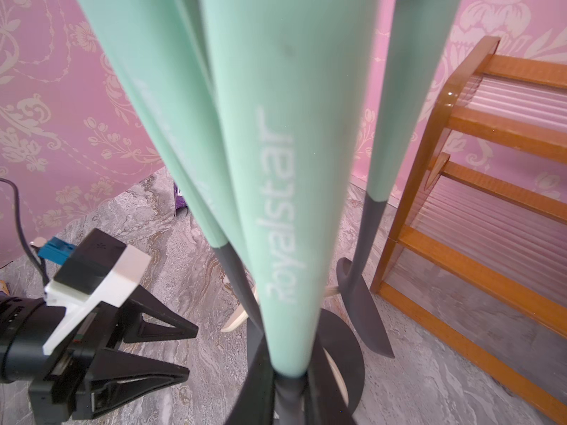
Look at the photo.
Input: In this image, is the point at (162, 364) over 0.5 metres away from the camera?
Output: no
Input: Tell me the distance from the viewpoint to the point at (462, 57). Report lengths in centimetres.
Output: 29.4
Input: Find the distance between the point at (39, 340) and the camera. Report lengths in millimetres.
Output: 191
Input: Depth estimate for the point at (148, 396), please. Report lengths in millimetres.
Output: 338
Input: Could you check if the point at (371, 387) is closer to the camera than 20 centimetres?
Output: no
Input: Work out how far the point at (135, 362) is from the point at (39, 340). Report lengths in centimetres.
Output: 7.1
